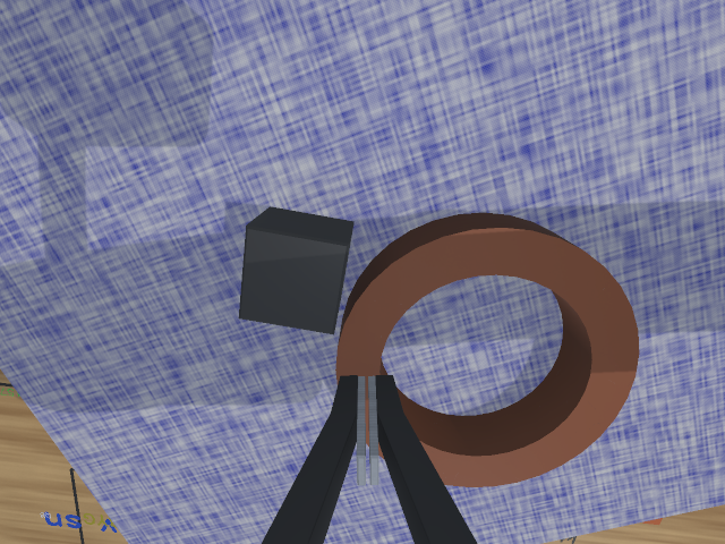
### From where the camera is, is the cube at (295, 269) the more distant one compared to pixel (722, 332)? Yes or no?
No.

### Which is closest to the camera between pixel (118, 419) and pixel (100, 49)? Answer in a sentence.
Pixel (100, 49) is the nearer one.

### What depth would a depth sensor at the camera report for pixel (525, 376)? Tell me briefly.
Roughly 17.8 cm from the viewpoint.

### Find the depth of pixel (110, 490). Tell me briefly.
About 20.6 cm from the camera.

